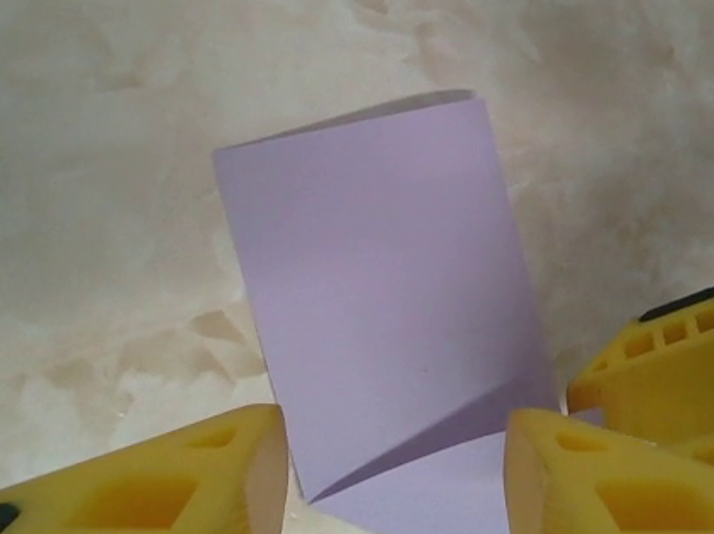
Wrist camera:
Input: How far forward until the jaws are level with the paper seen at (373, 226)? Round it. Reply in plain English.
Output: 12 cm more.
